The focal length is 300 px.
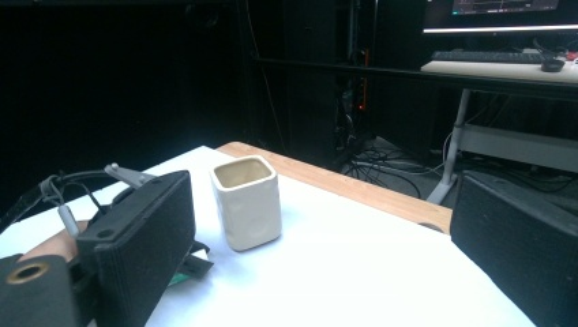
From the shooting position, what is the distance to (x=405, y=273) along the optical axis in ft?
1.227

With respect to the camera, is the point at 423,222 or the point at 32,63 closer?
the point at 423,222

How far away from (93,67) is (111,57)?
0.261 ft

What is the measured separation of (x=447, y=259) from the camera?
392 mm

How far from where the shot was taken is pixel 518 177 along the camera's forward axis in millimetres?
1802

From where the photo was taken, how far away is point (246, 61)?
5.146 feet

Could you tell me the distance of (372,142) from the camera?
96.21 inches

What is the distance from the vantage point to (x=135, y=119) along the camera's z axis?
4.304 ft

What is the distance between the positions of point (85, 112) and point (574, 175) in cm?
258.3

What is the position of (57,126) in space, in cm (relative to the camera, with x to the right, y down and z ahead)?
(-86.5, -14.0, 109.9)

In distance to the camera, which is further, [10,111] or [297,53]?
[297,53]

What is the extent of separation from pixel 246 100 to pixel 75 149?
32.83 inches

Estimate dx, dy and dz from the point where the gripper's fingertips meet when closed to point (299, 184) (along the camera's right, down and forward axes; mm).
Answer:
(11, 35, 471)

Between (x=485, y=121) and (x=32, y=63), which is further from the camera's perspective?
(x=485, y=121)

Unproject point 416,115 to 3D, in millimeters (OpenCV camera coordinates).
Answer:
(796, -301, 1847)

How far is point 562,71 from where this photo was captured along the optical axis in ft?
3.329

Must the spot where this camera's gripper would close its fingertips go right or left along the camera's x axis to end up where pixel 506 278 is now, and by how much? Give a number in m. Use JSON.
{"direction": "right", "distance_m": 0.047}

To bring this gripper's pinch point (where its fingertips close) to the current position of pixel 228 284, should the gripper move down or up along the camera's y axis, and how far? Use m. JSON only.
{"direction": "down", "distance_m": 0.145}

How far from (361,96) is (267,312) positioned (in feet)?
6.900

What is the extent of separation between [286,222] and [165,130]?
1.152 m

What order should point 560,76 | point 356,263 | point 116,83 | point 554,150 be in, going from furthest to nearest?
point 554,150 → point 116,83 → point 560,76 → point 356,263

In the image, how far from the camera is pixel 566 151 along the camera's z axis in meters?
1.370

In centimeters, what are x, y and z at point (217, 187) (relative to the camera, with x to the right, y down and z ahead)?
(-8.9, 3.0, 37.0)

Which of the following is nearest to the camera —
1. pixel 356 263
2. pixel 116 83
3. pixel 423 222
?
pixel 356 263

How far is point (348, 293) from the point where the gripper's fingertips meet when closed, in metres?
0.286

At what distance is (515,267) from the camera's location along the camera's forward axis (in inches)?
2.89

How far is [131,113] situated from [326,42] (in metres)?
1.026
